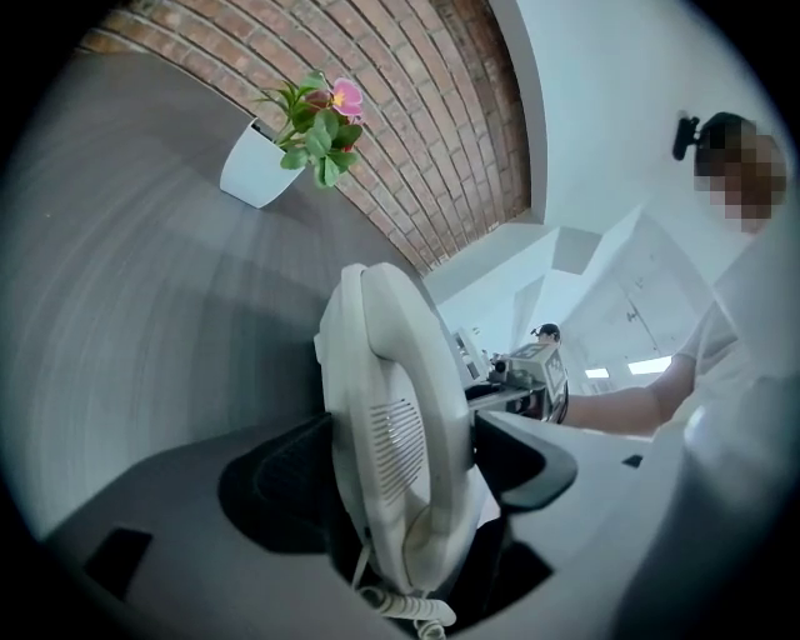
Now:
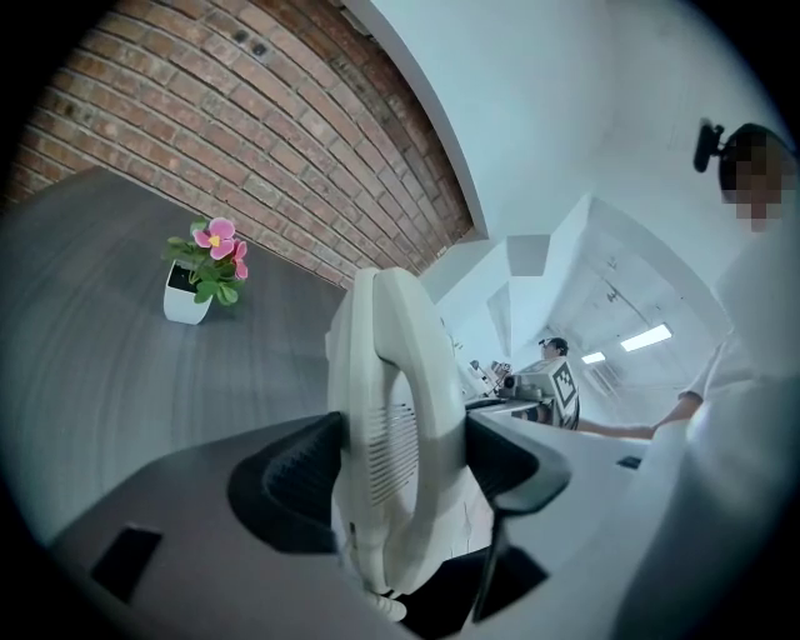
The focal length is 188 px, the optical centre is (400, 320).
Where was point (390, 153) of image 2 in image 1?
[475, 111]
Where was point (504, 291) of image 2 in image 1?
[536, 285]
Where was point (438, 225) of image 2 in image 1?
[498, 198]
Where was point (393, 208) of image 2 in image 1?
[463, 167]
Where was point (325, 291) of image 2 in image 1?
[378, 237]
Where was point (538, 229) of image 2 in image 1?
[591, 226]
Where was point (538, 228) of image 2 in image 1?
[592, 225]
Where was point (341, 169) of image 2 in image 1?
[425, 112]
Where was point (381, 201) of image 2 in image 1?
[454, 157]
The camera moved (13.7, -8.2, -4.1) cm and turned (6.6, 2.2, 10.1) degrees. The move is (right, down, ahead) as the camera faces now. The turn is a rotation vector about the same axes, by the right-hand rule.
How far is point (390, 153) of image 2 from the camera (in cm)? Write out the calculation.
Same point in image 1: (475, 111)
Lens distortion: too large to triangulate
Depth ~ 50.2 cm
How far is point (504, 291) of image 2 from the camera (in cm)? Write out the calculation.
Same point in image 1: (536, 285)
Lens distortion: too large to triangulate
Depth ~ 139.4 cm
